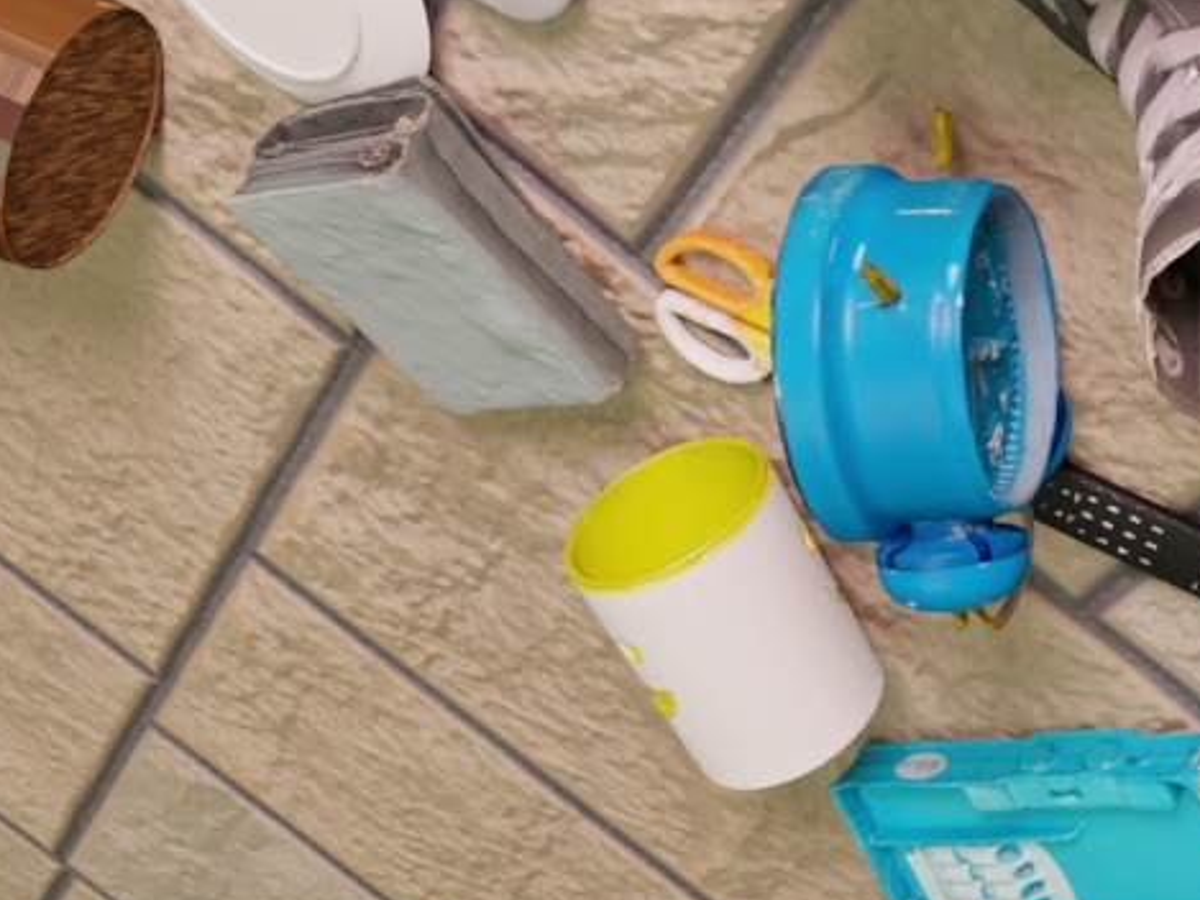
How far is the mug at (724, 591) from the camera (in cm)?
86.8
